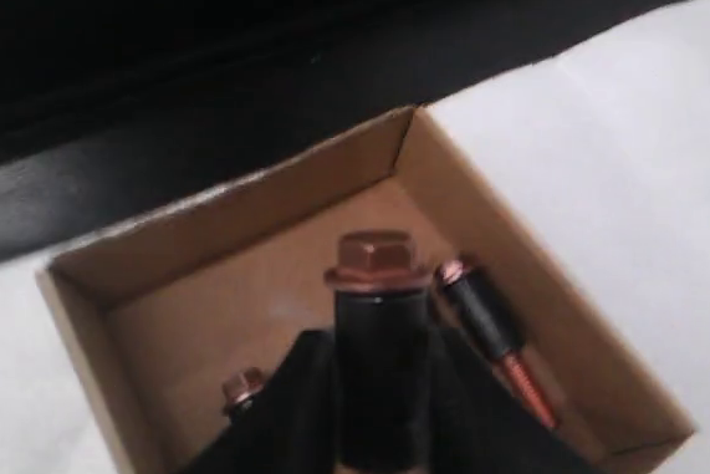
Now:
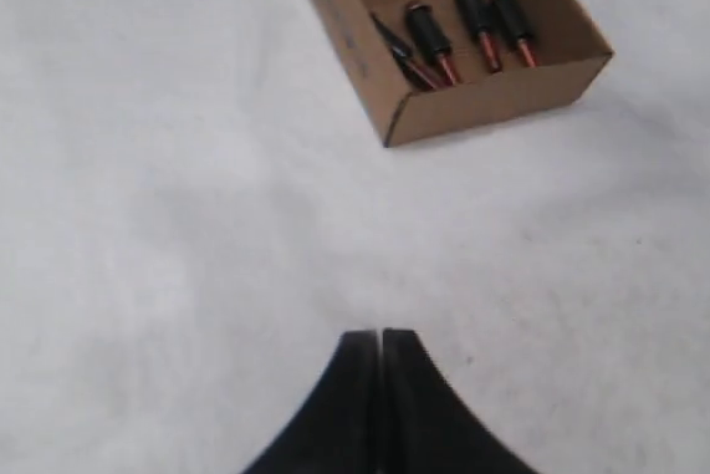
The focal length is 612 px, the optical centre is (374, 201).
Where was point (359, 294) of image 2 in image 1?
out of view
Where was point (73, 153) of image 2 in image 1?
out of view
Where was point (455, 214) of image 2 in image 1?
out of view
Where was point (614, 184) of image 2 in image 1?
out of view
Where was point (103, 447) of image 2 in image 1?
out of view
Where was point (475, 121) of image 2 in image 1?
out of view
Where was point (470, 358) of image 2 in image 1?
out of view
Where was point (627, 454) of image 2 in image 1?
out of view
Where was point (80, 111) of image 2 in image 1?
out of view
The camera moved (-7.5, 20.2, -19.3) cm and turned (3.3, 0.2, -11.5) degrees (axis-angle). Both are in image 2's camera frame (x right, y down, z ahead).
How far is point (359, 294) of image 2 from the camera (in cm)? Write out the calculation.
Match in image 1: out of view, so can't triangulate
Depth by eye ≈ 32.1 cm
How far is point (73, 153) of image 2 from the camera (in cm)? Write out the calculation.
Match in image 1: out of view, so can't triangulate
Depth by eye ≈ 31.9 cm
